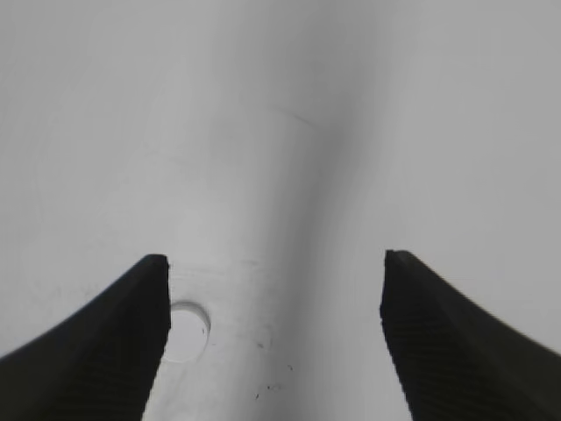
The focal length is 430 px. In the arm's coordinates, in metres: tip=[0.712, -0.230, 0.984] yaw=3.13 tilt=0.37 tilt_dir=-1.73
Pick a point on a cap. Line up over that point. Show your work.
Cap: at (187, 331)
Where the gripper would land: (258, 214)
Gap right in the picture ~ -0.053 m
Gap up in the picture ~ -0.086 m
Picture right, in the arm's axes = (cos(yaw), sin(yaw)) = (cos(3.13), sin(3.13)) = (-1.000, 0.012)
Picture up, in the arm's axes = (-sin(yaw), cos(yaw)) = (-0.012, -1.000)
Move = gap right * picture right + gap up * picture up = -0.053 * (-1.000, 0.012) + (-0.086) * (-0.012, -1.000) = (0.054, 0.085) m
Goal = tip + move = (0.712, -0.230) + (0.054, 0.085) = (0.766, -0.145) m
Distance to move = sqrt(0.054**2 + 0.085**2) = 0.101 m
Lined up before moving (within 0.02 m)? 0.101 >= 0.02, so no
